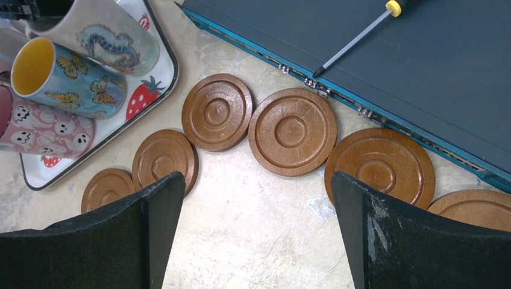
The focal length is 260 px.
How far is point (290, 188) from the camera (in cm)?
31.7
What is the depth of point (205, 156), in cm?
36.3
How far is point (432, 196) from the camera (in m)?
0.257
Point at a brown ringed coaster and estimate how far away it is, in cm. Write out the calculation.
Position in the image: (217, 106)
Edge pixels: (206, 150), (227, 74)
Apparent size = sqrt((227 - 206)^2 + (150 - 74)^2) = 79 px
Physical size: about 10.8 cm
Distance = focal length * physical size / apparent size = 260 * 10.8 / 79 = 35.5 cm
